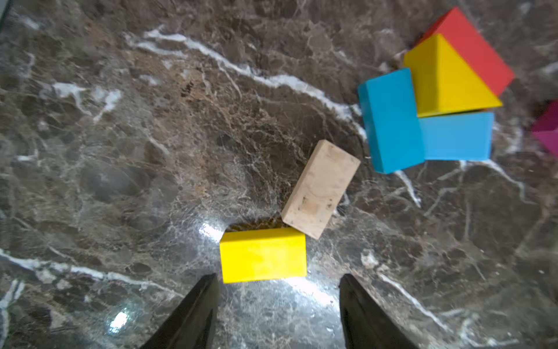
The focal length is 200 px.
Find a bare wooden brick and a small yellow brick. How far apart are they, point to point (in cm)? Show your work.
Bare wooden brick: pixel (321, 188), depth ≈ 13.3 cm
Small yellow brick: pixel (262, 255), depth ≈ 13.7 cm
Offset in the image plane ≈ 6.0 cm
Depth offset = 13.7 - 13.3 = 0.4 cm
Straight-line distance = √(offset in the image plane² + depth offset²) = √(6.0² + 0.4²) = 6.0 cm
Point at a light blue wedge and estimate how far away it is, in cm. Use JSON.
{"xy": [455, 136], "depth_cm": 12.9}
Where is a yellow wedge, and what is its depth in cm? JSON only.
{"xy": [444, 78], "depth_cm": 11.2}
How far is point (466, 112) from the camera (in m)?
0.126
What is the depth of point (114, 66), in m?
0.131
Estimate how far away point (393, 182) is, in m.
0.149
